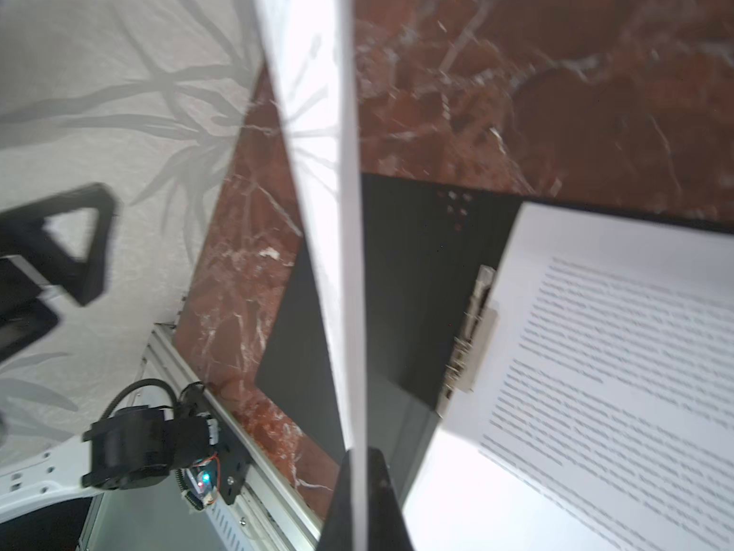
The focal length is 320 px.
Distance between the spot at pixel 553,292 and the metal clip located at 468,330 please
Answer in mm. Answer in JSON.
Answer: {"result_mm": 75}
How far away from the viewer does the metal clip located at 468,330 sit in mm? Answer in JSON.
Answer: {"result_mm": 295}
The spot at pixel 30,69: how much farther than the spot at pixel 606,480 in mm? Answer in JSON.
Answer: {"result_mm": 242}
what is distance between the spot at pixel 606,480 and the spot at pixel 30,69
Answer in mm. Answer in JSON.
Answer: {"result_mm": 815}
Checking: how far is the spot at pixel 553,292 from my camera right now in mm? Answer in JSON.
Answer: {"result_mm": 261}
